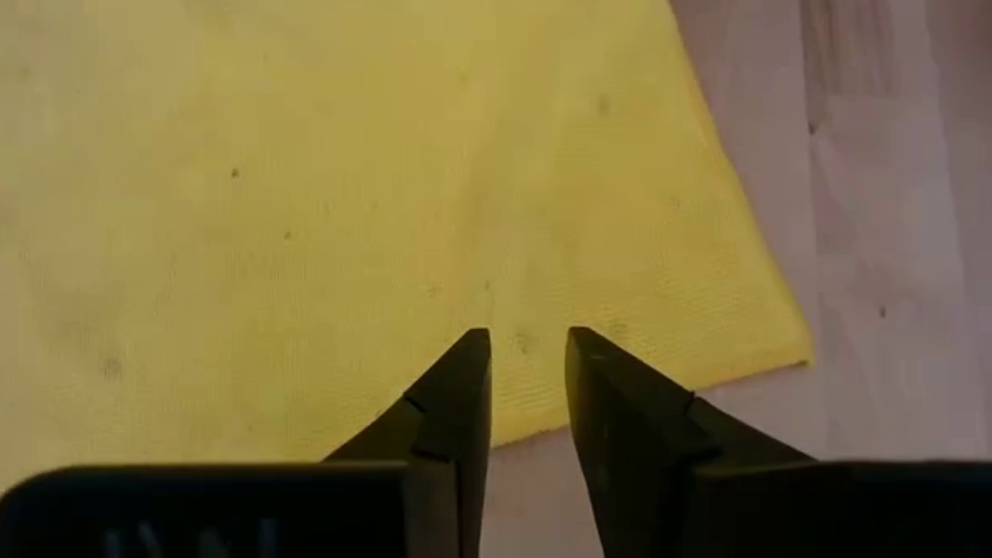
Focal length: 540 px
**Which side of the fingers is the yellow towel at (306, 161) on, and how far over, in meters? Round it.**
Estimate: 0.08 m to the left.

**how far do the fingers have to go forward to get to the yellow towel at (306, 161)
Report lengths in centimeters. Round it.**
Looks like 11 cm.

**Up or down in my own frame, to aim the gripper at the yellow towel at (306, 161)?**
It's up in the gripper's frame.

